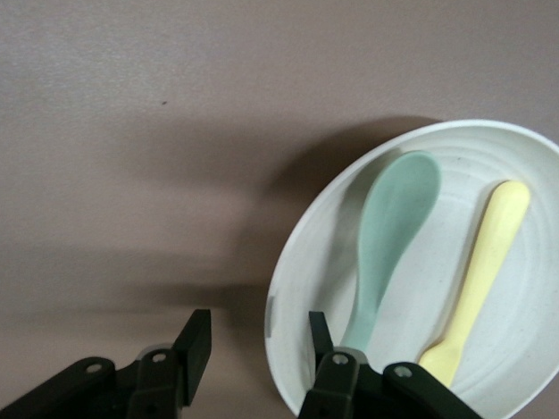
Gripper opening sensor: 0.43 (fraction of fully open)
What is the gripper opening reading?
0.43 of fully open
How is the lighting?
Dim, with soft shadows
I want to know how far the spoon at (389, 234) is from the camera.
18.2 centimeters
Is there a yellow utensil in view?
Yes, there is a yellow utensil in the white dish.
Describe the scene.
A round white dish sits on a plain brownish-grey surface, holding a pale green spoon and a yellow utensil. Two black gripper fingers reach in from the bottom edge, and shadows fall across the surface to the left of the dish.
